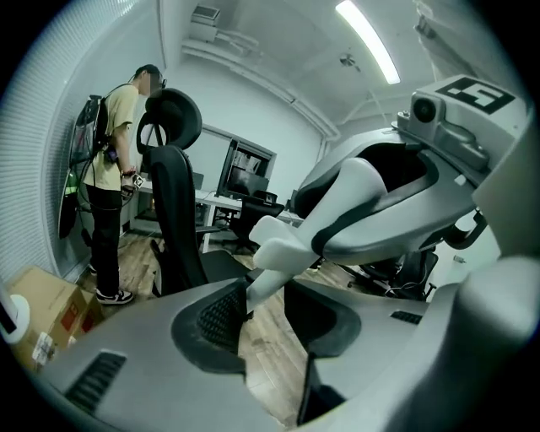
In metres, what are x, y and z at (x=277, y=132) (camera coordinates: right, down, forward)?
(0.185, -1.617, 2.167)

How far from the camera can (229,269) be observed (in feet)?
2.531

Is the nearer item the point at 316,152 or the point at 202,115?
the point at 202,115

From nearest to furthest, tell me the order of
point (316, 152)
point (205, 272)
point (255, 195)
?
point (205, 272), point (255, 195), point (316, 152)

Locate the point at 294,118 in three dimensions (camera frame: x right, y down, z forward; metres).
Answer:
(0.569, -2.059, 2.227)

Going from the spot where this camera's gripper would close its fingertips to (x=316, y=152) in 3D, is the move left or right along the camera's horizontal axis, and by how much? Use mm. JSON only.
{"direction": "right", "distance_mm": 1179}

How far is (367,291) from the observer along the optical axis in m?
1.567

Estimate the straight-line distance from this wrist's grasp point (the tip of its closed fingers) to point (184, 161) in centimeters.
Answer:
22.3

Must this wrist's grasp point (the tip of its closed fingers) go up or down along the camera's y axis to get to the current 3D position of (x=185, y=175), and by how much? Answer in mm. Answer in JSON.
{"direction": "up", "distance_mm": 124}

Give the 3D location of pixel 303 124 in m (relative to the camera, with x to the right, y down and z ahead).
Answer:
(0.780, -2.027, 2.357)

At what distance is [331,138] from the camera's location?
8.541 feet

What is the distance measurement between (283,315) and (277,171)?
2278 millimetres

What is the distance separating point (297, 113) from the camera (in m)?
2.212

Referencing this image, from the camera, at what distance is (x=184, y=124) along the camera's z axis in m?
0.232

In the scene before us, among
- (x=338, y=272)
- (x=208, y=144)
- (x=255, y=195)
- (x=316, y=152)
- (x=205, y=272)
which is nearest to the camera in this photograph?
(x=205, y=272)

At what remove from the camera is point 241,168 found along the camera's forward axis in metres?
2.285

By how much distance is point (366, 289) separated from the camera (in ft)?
5.275

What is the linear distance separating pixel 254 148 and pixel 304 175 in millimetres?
1254

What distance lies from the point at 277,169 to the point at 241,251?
1.662m

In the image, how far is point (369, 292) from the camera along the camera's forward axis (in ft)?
5.058

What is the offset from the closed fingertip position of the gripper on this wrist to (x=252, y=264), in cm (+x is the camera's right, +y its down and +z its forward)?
(-21.5, 60.9, 160.3)

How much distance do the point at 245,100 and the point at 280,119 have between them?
2.427 ft

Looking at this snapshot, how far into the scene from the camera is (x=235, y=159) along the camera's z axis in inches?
85.42

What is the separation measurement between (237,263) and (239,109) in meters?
2.325

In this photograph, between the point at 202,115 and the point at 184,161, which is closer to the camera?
the point at 184,161

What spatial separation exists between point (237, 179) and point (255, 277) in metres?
1.640

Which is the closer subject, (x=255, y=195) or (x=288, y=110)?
(x=255, y=195)
